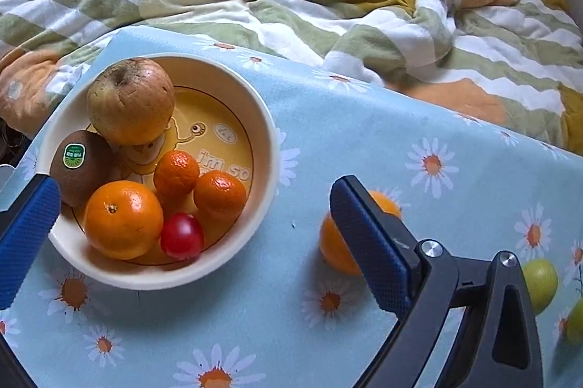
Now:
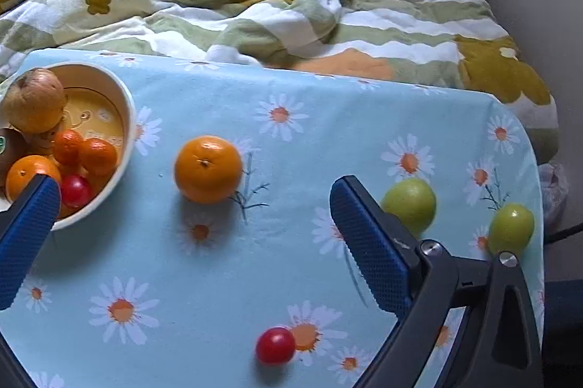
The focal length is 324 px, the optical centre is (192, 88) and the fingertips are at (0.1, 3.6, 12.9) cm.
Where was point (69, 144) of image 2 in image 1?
[182, 175]
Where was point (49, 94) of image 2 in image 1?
[158, 99]
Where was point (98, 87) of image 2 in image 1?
[218, 92]
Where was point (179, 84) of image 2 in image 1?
[321, 106]
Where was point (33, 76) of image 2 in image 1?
[137, 71]
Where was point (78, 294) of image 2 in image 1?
[163, 356]
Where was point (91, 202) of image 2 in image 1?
[207, 256]
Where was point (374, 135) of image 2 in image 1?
[512, 201]
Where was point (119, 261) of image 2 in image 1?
[224, 326]
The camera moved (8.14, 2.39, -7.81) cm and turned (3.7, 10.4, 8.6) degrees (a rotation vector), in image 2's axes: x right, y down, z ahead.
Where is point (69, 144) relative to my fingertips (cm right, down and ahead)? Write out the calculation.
Same point in image 1: (182, 175)
Lens distortion: too large to triangulate
Depth ≈ 29.0 cm
Right of the camera ≈ -11.7 cm
Down from the camera ≈ 5.4 cm
From the fingertips = (right, down, depth) − fingertips = (-11.7, 5.4, 29.0) − (0.1, 3.6, 12.9) = (-11.8, 1.8, 16.1) cm
Between the fingers? no
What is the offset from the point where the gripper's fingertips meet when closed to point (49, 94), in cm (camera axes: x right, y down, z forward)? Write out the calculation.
Same point in image 1: (158, 99)
Lens distortion: too large to triangulate
Depth ≈ 30.9 cm
Right of the camera ≈ -14.6 cm
Down from the camera ≈ 0.6 cm
From the fingertips = (right, down, depth) − fingertips = (-14.6, 0.6, 30.9) − (0.1, 3.6, 12.9) = (-14.7, -3.0, 18.0) cm
Between the fingers? no
